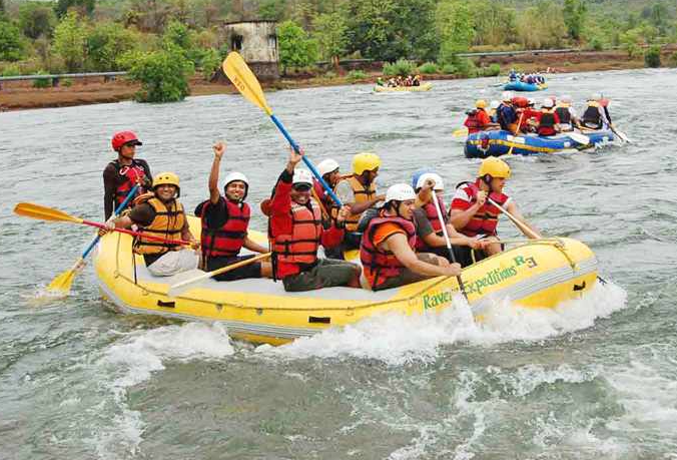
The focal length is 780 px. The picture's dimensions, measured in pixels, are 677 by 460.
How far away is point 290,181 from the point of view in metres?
5.90

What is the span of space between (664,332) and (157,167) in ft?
43.2

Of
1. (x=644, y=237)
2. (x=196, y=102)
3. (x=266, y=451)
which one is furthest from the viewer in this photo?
(x=196, y=102)

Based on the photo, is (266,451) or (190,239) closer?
(266,451)

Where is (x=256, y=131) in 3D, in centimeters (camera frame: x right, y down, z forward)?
(-245, -294, 2351)

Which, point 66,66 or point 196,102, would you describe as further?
point 66,66

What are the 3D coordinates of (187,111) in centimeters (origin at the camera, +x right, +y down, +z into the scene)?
(-607, -476, 3159)

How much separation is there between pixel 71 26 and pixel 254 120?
29.7 meters

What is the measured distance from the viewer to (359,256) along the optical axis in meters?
7.23

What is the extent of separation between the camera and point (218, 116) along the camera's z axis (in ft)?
95.0

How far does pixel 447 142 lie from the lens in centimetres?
1970

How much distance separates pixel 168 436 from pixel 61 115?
28.8 metres

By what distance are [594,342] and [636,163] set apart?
9.90 meters

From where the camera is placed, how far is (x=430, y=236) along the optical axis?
6516 mm

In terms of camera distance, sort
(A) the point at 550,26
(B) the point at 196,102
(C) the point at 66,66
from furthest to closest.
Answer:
(A) the point at 550,26
(C) the point at 66,66
(B) the point at 196,102

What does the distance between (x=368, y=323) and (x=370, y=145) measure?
1369 centimetres

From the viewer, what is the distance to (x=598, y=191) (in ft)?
42.6

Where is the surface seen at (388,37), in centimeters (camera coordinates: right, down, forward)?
(375, -1453, 5928)

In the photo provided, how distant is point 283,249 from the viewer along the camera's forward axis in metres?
6.36

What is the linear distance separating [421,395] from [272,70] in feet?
146

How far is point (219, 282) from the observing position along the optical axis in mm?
6852

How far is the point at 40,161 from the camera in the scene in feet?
63.2

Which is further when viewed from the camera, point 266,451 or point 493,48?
point 493,48
